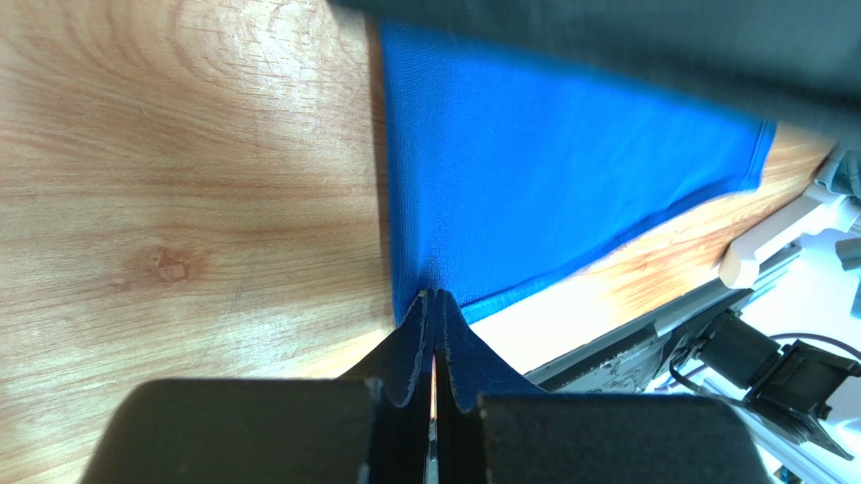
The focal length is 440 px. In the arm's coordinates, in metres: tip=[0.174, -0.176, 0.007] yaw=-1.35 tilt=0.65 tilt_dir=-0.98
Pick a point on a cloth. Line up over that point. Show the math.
Cloth: at (525, 171)
Where the gripper would land: (425, 292)
Gap right in the image ≈ 0.040 m
Gap up in the image ≈ 0.036 m
Image right, in the arm's axes = (cos(yaw), sin(yaw)) = (cos(-1.35), sin(-1.35)) = (0.219, -0.976)
Image up, in the arm's axes = (-sin(yaw), cos(yaw)) = (0.976, 0.219)
Move = gap right · image right + gap up · image up = 0.040 · (0.219, -0.976) + 0.036 · (0.976, 0.219) = (0.044, -0.031) m
New position = tip + move = (0.174, -0.176) + (0.044, -0.031) = (0.218, -0.207) m
Distance to move = √(0.044² + (-0.031)²) = 0.054 m
Lined up before the move (within 0.02 m)? 0.054 ≥ 0.02, so no
